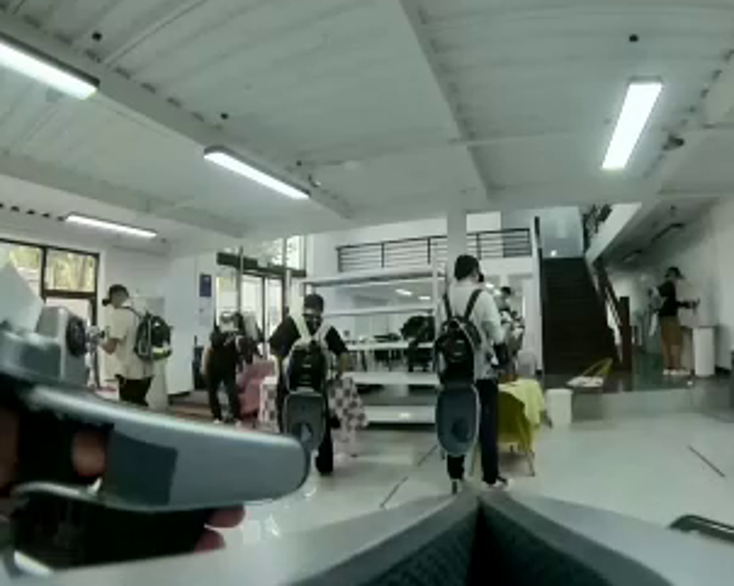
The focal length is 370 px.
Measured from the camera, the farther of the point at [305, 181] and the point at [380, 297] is the point at [380, 297].
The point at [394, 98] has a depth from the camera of 2.65 metres.
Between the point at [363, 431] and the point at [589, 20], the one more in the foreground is the point at [589, 20].
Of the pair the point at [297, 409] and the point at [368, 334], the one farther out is the point at [368, 334].
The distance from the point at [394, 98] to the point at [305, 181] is 1.49 metres.
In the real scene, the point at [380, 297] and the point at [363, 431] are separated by 1.64 metres, point to point.
